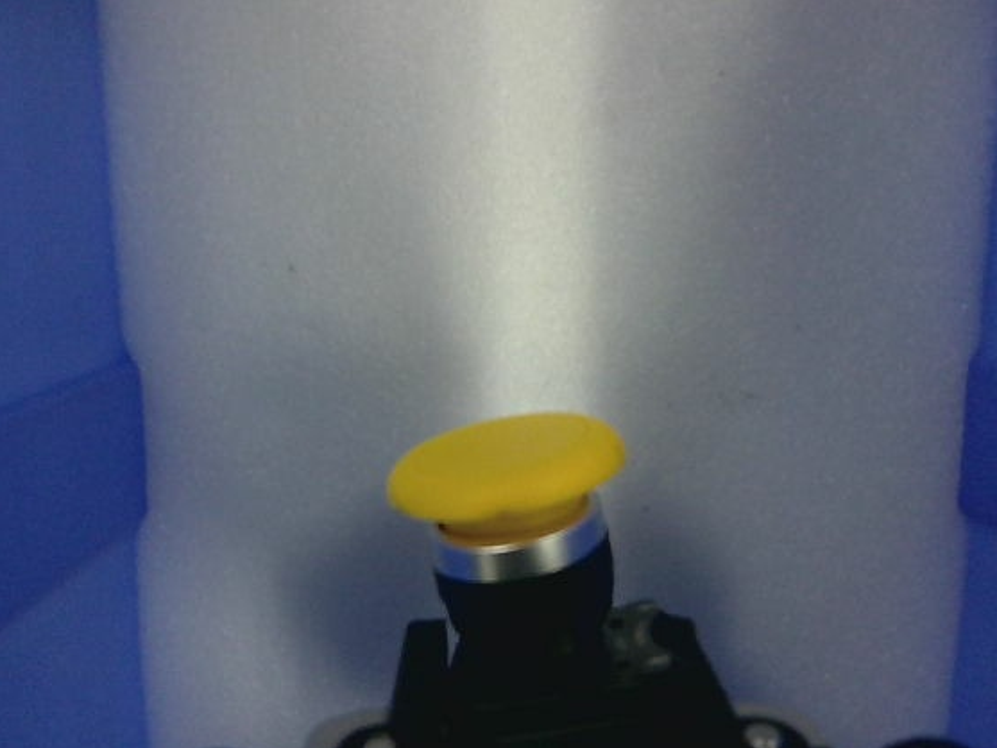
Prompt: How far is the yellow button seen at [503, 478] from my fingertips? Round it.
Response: About 5 cm

